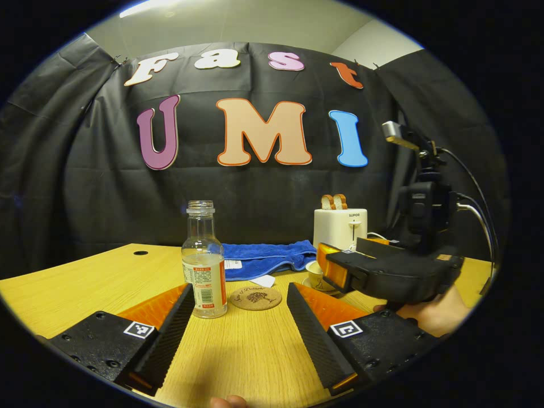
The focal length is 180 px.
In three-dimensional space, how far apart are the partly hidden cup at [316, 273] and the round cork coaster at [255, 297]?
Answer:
About 13.1 cm apart.
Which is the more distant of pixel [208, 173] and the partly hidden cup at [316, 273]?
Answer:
Pixel [208, 173], it's more distant.
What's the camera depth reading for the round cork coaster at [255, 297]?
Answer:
It's roughly 31.9 cm from the lens.
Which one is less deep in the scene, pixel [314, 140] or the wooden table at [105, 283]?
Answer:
The wooden table at [105, 283] is closer to the camera.
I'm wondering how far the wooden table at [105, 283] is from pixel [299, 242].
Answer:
Around 60.3 cm.
